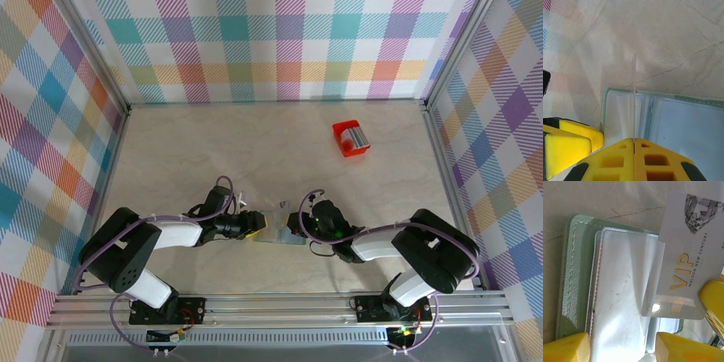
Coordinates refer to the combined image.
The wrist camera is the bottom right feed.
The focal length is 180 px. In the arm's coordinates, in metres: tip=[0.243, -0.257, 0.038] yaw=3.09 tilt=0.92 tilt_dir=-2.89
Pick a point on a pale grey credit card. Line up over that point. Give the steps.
Pale grey credit card: at (695, 251)
Spot straight below the gripper: (603, 333)
Error right in the picture ≈ 0.062 m
Error up in the picture ≈ 0.043 m
Picture right, in the arm's axes = (cos(yaw), sin(yaw)) = (cos(3.09), sin(3.09)) = (-0.999, 0.052)
Picture up, in the arm's axes = (-sin(yaw), cos(yaw)) = (-0.052, -0.999)
Move = error right · picture right + error up · picture up = 0.062 · (-0.999, 0.052) + 0.043 · (-0.052, -0.999) = (-0.064, -0.040) m
New position = tip + move = (0.243, -0.257) + (-0.064, -0.040) = (0.179, -0.297) m
Distance to move = √((-0.064)² + (-0.040)²) = 0.075 m
Lined up before moving (within 0.02 m)? 0.075 ≥ 0.02, so no
